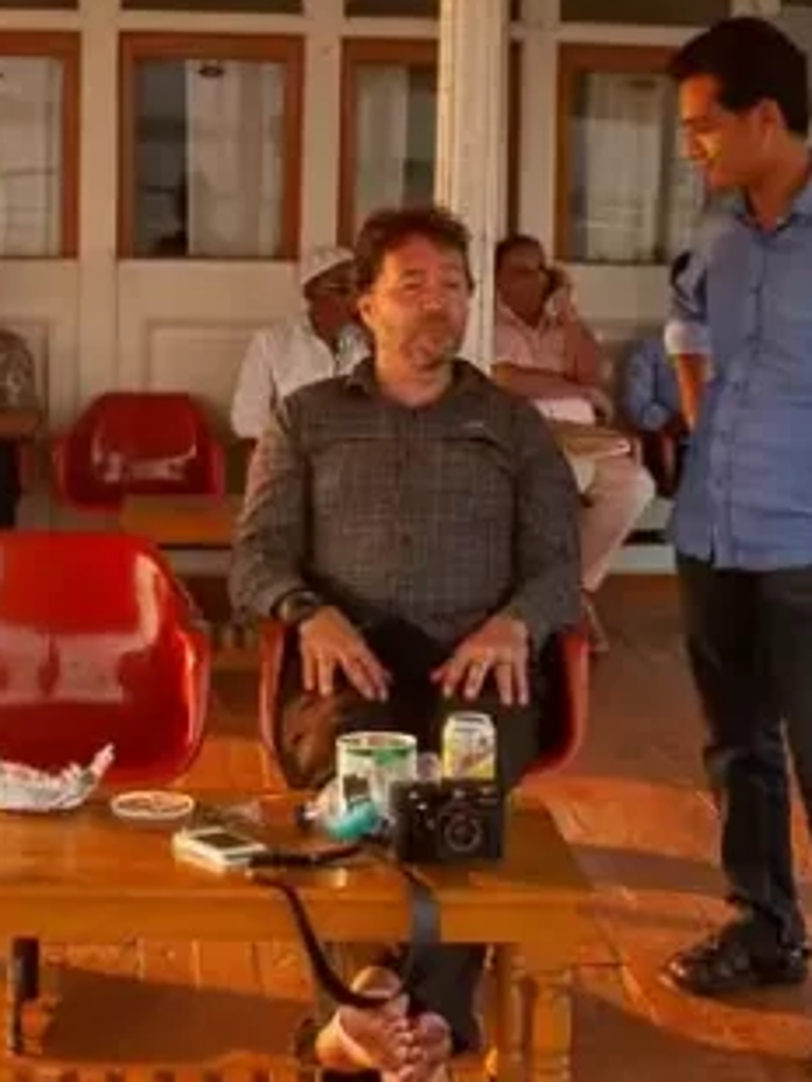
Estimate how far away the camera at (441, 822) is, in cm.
302.0
